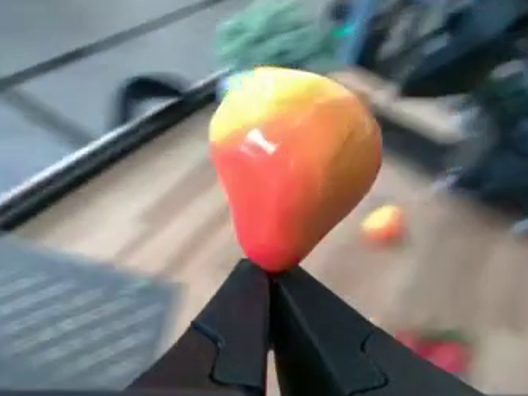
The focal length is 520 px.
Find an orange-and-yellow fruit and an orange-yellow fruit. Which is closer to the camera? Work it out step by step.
Orange-and-yellow fruit: pixel (296, 145), depth ≈ 9.1 cm
Orange-yellow fruit: pixel (384, 222), depth ≈ 55.5 cm
Depths: 9.1 < 55.5
Answer: orange-and-yellow fruit
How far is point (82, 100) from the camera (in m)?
2.184
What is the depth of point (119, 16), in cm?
288.1
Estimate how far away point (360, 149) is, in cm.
9.6
